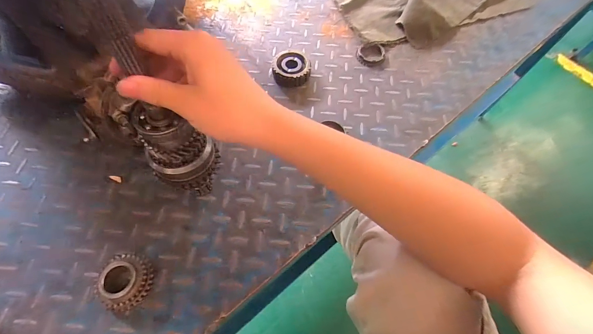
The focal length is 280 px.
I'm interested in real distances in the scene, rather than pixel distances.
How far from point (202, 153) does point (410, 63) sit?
16.58 inches

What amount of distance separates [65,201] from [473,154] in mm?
1351

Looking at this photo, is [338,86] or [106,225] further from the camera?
[338,86]

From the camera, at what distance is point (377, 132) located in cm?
45.9

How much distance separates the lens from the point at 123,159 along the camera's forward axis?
0.419 metres

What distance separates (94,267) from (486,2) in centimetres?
83.2

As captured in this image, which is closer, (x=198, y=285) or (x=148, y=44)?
(x=148, y=44)

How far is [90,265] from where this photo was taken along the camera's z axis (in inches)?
13.95

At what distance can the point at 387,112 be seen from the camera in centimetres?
47.6

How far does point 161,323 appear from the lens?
32.6 cm

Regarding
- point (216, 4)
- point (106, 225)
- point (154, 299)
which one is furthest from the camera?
point (216, 4)

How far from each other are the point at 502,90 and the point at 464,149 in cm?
26.3

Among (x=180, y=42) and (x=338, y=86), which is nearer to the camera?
(x=180, y=42)

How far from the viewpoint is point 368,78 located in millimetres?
512

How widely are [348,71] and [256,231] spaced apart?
0.334 meters

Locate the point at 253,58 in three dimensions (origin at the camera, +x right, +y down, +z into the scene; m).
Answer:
(-0.081, -0.204, 0.529)

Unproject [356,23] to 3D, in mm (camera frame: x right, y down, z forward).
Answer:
(120, -286, 561)

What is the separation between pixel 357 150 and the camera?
257mm

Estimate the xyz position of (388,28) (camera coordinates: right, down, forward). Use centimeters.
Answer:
(18.3, -27.5, 55.9)

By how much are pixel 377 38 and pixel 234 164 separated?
0.368 metres

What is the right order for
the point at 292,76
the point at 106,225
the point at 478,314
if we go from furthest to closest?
the point at 292,76, the point at 106,225, the point at 478,314

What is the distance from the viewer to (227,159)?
16.89 inches

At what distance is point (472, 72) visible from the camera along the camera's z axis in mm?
525
